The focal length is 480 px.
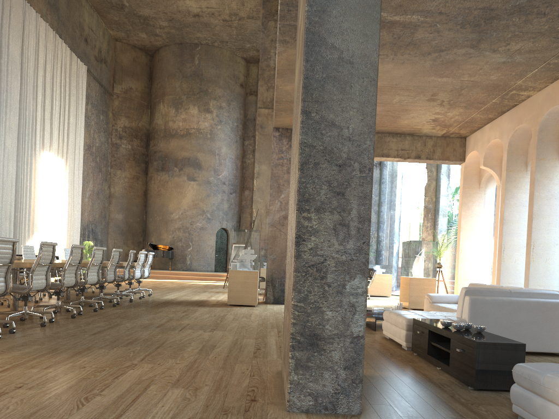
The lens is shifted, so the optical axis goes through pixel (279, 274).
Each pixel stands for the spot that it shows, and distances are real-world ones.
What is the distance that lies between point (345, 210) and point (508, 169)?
7.15 metres

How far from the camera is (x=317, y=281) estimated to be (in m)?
2.84

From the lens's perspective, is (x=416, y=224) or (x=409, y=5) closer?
(x=409, y=5)

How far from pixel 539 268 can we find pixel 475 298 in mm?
3316

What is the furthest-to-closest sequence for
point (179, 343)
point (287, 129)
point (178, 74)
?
point (178, 74) > point (287, 129) > point (179, 343)

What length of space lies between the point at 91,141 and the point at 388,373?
20.6 meters

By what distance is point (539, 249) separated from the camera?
7.77 metres

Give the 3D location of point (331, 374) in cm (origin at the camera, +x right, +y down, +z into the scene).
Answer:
(31, 60, 285)

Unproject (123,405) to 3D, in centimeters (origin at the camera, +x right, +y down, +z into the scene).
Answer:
(-92, 77, 283)

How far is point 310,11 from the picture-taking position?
2.80 meters

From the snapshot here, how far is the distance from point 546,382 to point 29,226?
16331 millimetres

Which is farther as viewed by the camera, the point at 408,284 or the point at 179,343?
the point at 408,284

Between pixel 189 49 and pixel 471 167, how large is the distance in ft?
58.6

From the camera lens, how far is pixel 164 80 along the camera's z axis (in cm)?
2409

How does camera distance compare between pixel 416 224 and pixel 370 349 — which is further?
pixel 416 224

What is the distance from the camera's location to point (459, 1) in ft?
17.3

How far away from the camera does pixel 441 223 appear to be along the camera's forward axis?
1004 inches

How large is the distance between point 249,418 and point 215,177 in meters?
22.3

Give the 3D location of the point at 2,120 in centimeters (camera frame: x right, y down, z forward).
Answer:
(-800, -444, 1386)

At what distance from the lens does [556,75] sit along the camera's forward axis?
278 inches

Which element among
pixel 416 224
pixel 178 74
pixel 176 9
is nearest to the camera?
pixel 176 9

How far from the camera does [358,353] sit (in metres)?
2.85

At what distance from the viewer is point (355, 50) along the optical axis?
9.23 ft
